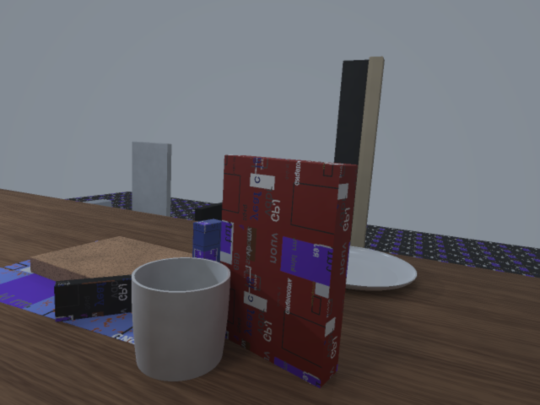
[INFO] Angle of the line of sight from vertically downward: 81 degrees
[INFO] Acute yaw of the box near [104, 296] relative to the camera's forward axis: 65 degrees
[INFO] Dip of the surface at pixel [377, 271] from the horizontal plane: 0 degrees
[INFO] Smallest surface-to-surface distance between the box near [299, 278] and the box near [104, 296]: 9.4 cm
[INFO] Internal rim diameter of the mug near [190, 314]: 8.5 cm
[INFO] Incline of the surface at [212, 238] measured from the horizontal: 90 degrees
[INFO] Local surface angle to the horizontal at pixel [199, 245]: 90 degrees
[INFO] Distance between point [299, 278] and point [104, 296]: 23.9 cm
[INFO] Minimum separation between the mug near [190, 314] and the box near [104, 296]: 2.5 cm
